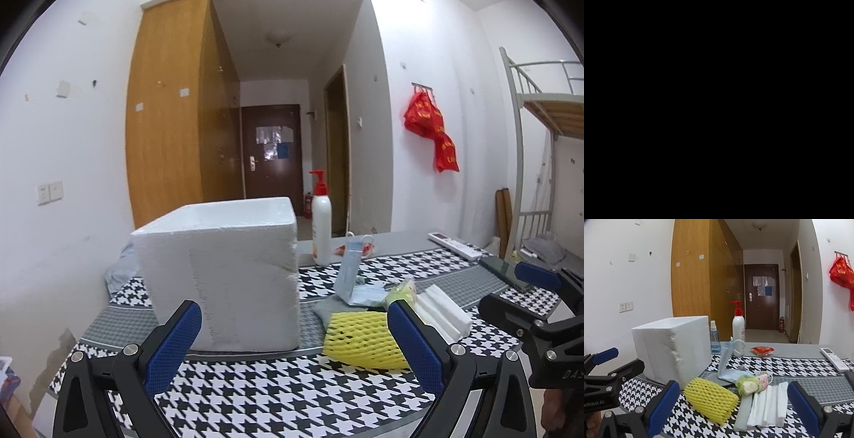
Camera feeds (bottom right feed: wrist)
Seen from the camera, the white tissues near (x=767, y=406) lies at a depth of 0.204 metres.
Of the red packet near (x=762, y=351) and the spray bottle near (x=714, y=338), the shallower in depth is the red packet.
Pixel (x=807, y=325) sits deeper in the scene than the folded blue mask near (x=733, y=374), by 1.228 metres.
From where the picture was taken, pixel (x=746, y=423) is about 0.177 metres away.
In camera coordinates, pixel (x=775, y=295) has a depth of 3.516 metres.
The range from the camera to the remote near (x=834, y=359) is 0.312 metres.
